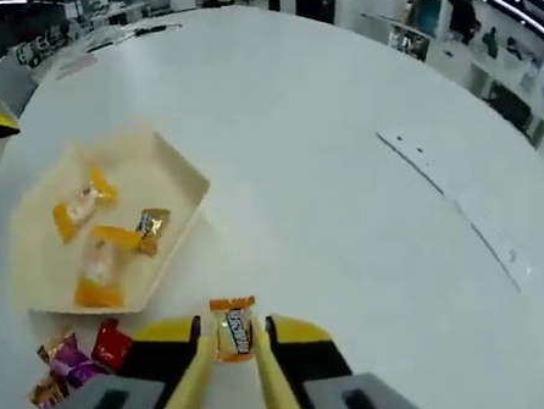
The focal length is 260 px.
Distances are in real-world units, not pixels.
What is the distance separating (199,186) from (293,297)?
0.121 m

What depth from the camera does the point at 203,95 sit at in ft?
1.249

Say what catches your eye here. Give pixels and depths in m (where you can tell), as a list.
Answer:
- orange-wrapped candy [234, 331]
- cream hexagonal tray [177, 176]: 0.237 m
- white desk [362, 149]: 0.309 m

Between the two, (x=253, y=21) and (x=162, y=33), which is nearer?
(x=162, y=33)

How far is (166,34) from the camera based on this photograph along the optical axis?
74.3 cm

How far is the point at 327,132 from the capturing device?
0.327 metres

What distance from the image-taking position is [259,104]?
1.203ft

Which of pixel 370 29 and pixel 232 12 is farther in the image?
pixel 370 29

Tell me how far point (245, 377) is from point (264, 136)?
0.262 m

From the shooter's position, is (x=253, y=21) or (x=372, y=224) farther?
(x=253, y=21)

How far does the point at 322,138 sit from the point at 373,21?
3.011 metres

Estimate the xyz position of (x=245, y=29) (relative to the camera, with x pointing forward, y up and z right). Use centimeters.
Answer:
(73.8, 60.5, -6.9)

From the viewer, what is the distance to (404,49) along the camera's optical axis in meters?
2.487

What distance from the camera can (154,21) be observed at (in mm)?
1045

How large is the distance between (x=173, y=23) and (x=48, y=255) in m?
1.169

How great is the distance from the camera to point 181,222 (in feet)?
0.693

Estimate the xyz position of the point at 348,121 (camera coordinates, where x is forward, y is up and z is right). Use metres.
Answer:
(0.352, 0.120, 0.114)

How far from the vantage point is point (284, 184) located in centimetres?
25.9
